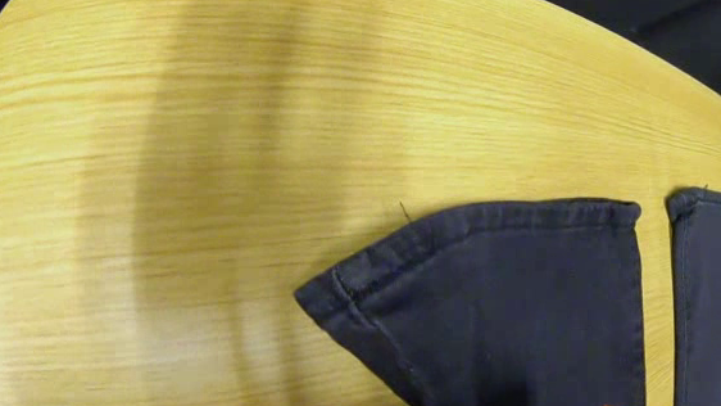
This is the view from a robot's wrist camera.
When pixel (427, 34) and pixel (376, 282) are compared by camera distance, the farther is pixel (427, 34).
By my estimate, pixel (312, 156) is 0.152 m from the camera.
The distance from the camera to pixel (300, 153) comes out to 0.150 m.
The depth of pixel (340, 261) is 0.139 m.
The estimated depth of pixel (343, 131) from the camera is 0.157 m.
Pixel (679, 202) sits 0.231 m from the camera.
distance from pixel (343, 131) to pixel (340, 261) is roughly 0.056 m
